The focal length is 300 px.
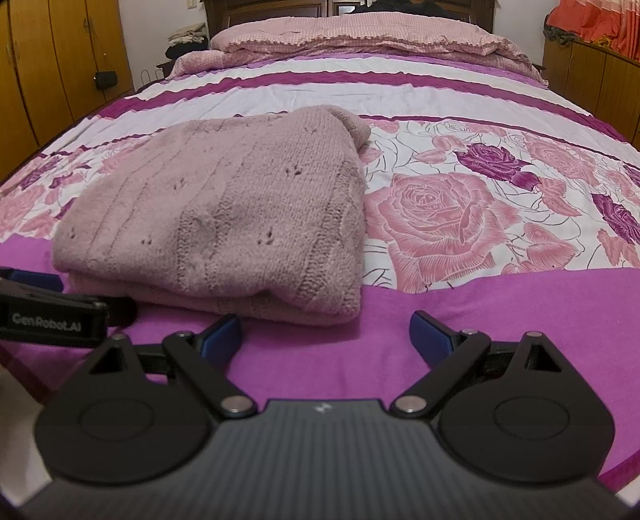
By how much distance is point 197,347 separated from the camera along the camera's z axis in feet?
0.28

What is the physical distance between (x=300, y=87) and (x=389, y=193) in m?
0.39

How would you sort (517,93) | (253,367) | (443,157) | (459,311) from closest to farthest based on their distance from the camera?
(253,367) < (459,311) < (443,157) < (517,93)

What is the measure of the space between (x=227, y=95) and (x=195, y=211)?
485 millimetres

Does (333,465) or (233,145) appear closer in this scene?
(333,465)

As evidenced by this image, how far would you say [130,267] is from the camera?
129 millimetres

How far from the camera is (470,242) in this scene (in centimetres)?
17.5

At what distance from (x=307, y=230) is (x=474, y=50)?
1289 millimetres

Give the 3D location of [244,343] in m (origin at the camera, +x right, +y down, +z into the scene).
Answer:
(-0.034, 0.039, 0.116)

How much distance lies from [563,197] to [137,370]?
12.91 inches

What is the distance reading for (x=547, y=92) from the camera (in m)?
0.74

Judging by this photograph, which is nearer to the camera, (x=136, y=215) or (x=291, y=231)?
(x=291, y=231)

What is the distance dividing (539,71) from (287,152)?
7.260 ft

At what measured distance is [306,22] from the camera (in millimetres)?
1241

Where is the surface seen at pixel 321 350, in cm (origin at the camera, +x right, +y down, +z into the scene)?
(-0.2, 4.1, 11.3)

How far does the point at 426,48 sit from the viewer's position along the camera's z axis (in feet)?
3.14

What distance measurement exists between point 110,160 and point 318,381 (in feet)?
1.40

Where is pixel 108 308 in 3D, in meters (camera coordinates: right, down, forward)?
(-0.101, 0.028, 0.109)

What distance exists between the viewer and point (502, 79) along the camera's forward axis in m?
0.76

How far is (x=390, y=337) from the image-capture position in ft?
0.39

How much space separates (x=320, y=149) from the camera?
0.521 feet

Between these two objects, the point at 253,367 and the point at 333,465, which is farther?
the point at 253,367

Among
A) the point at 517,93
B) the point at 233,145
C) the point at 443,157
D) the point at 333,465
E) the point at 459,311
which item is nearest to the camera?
the point at 333,465
